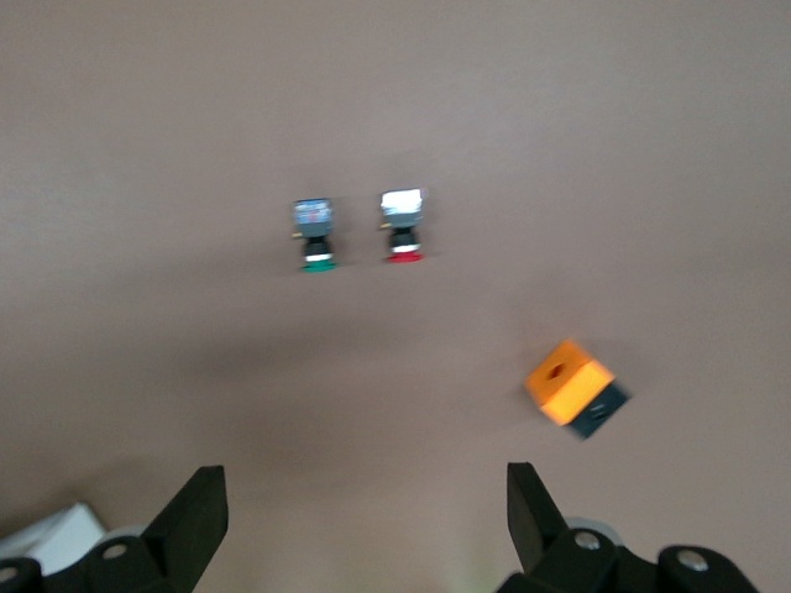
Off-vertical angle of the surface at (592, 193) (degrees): 90
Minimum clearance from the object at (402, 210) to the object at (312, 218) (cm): 5.3
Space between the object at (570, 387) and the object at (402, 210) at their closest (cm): 19.0
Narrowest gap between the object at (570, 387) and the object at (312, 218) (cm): 26.1
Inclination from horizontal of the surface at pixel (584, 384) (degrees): 9
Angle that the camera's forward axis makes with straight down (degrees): 14
